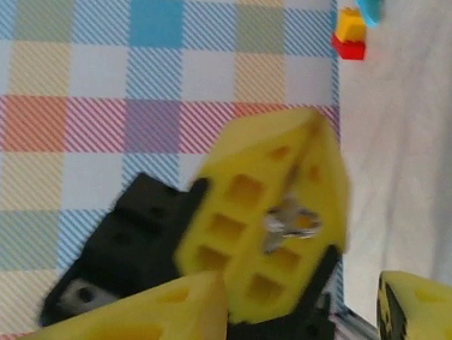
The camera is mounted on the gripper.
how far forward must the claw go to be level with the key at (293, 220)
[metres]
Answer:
0.043 m.
